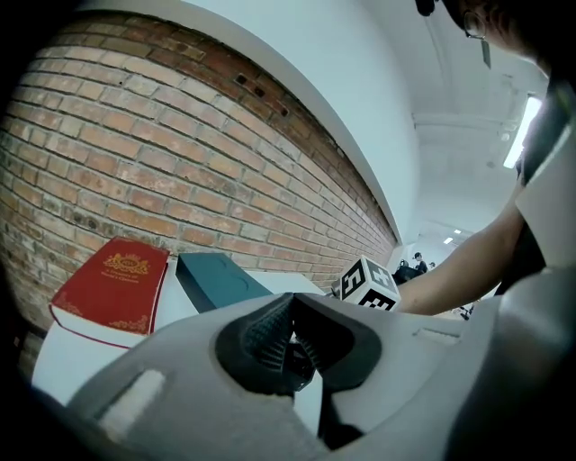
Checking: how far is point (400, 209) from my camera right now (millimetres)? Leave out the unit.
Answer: 1241
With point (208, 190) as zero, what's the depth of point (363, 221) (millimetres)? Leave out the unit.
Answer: 668
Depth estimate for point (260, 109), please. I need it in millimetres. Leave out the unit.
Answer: 373
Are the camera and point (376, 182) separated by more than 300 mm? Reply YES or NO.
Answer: YES
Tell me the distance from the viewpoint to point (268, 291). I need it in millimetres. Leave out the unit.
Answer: 332
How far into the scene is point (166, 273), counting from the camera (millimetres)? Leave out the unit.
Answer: 289
